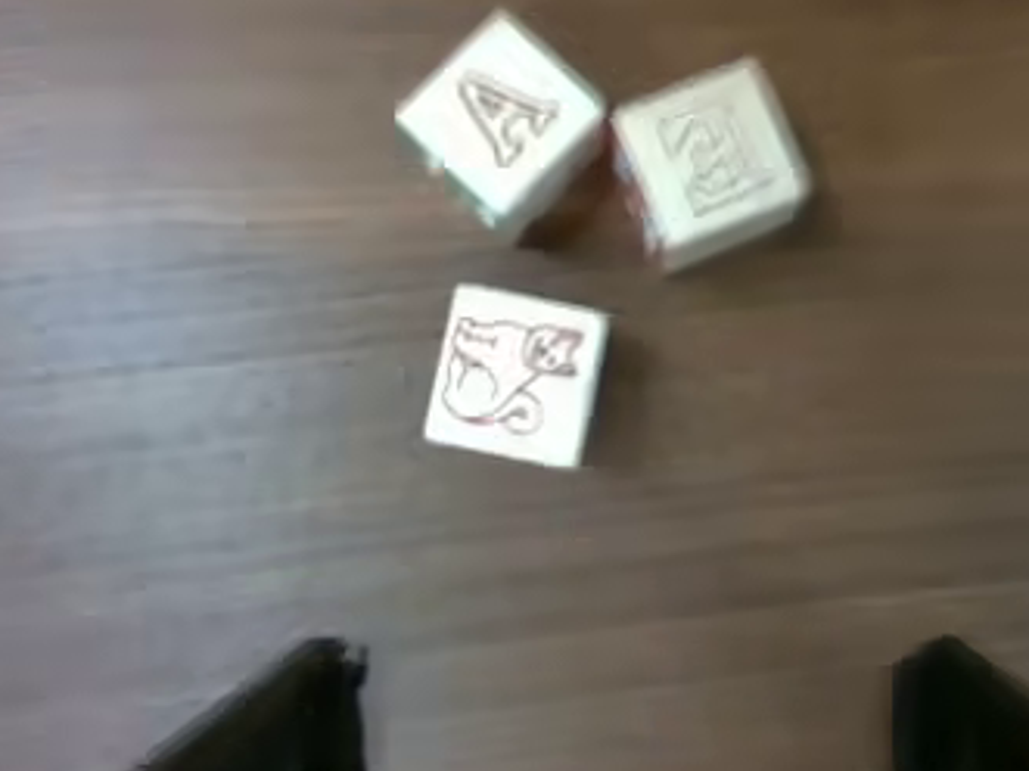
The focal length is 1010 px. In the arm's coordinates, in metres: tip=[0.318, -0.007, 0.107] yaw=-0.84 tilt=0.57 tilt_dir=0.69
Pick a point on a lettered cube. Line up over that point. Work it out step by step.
Lettered cube: pixel (710, 156)
Spot straight below the gripper: (623, 557)
Error right in the image ≈ 0.016 m
Error up in the image ≈ 0.079 m
Image right, in the arm's axes = (cos(yaw), sin(yaw)) = (cos(-0.84), sin(-0.84)) = (0.667, -0.745)
Image up, in the arm's axes = (-sin(yaw), cos(yaw)) = (0.745, 0.667)
Move = error right × image right + error up × image up = 0.016 × (0.667, -0.745) + 0.079 × (0.745, 0.667) = (0.070, 0.041) m
New position = tip + move = (0.318, -0.007) + (0.070, 0.041) = (0.388, 0.034) m
Distance to move = √(0.070² + 0.041²) = 0.081 m
Lined up to begin with (within 0.02 m)? 0.081 ≥ 0.02, so no
